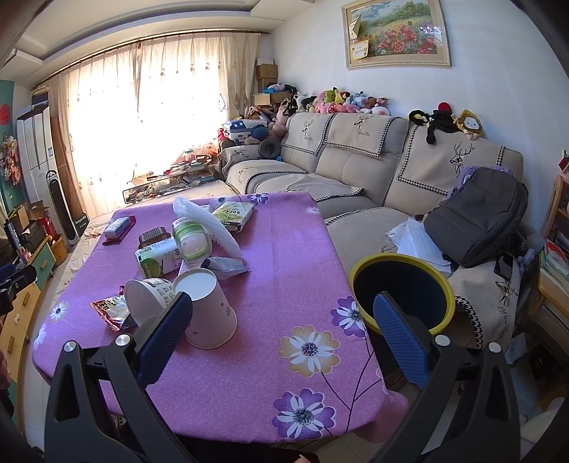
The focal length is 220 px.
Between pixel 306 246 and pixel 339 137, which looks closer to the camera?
pixel 306 246

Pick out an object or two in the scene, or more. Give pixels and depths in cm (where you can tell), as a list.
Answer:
- grey backpack (476, 217)
- upturned paper cup (208, 310): 21.5 cm
- Pocky box (233, 213): 48.1 cm
- beige sofa (342, 166): 153.9 cm

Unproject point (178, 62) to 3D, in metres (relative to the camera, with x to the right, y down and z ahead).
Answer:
(-1.323, -2.166, 1.921)

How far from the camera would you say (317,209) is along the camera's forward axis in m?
0.570

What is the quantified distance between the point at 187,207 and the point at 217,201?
10.93 inches

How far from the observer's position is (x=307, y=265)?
0.375 metres

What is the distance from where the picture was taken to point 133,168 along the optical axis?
7.540 ft

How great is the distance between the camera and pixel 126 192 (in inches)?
86.03

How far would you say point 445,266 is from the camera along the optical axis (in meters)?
0.575

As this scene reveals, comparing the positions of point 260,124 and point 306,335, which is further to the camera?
point 260,124

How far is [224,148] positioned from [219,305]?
244.2 cm

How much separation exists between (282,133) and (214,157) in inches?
39.22

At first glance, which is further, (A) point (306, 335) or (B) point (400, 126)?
(B) point (400, 126)

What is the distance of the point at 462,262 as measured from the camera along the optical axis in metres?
0.517

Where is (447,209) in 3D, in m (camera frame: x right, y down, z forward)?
(0.637, -0.088, 0.662)

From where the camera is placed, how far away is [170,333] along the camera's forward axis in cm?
8.2

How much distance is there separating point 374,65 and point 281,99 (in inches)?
49.95

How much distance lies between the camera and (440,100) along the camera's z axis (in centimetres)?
94.9
